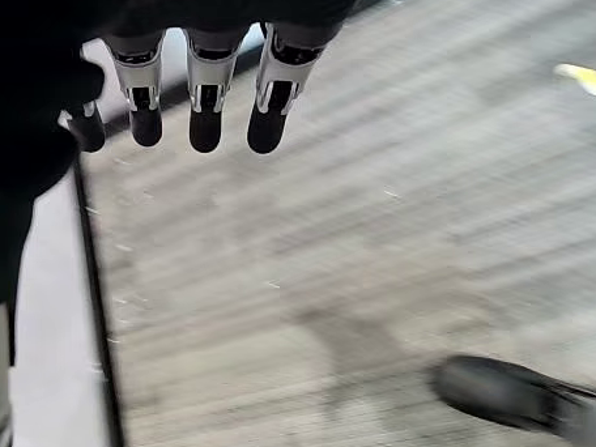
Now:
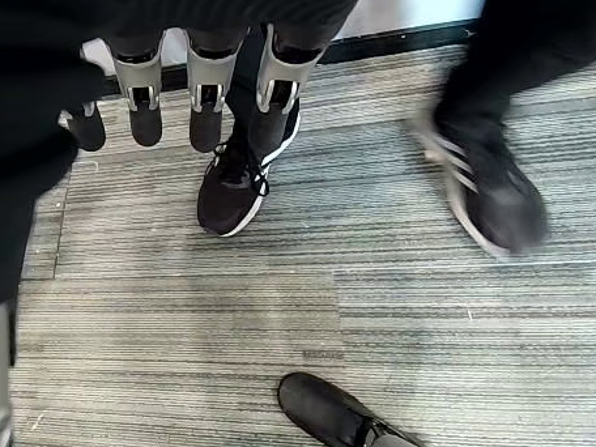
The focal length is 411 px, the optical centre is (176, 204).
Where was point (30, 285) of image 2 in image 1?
[129, 342]
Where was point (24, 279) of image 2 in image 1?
[120, 337]
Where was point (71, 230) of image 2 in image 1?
[150, 275]
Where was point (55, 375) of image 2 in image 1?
[184, 428]
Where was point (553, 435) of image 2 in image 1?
out of view
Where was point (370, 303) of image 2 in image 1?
[501, 258]
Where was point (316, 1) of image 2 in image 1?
on the gripper
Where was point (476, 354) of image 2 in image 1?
out of view
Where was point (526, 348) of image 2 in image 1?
out of view
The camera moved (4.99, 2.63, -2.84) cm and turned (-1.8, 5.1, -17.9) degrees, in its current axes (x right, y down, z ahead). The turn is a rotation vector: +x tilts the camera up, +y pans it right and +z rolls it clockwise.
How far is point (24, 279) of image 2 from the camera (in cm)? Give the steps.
Match in image 1: (120, 337)
Lens distortion: small
With the camera's turn undone = (120, 337) rotated by (1.8, -5.1, 17.9) degrees = (47, 296)
Shift in x = 47 − 24 = 23 px
Pixels from centre = 47 − 176 = -129 px
Depth = (focal length × move right − pixels from centre × move ahead) / shift = (411 × 4.99 − (-129) × (-2.84)) / 23 = (2050.89 − 366.36) / 23 = 1684.53 / 23 = 73.2 cm
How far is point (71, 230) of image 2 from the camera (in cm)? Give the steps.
Match in image 1: (150, 275)
Lens distortion: small
With the camera's turn undone = (150, 275) rotated by (1.8, -5.1, 17.9) degrees = (95, 246)
Shift in x = 95 − 71 = 24 px
Pixels from centre = 95 − 176 = -81 px
Depth = (focal length × move right − pixels from centre × move ahead) / shift = (411 × 4.99 − (-81) × (-2.84)) / 24 = (2050.89 − 230.04) / 24 = 1820.85 / 24 = 75.9 cm
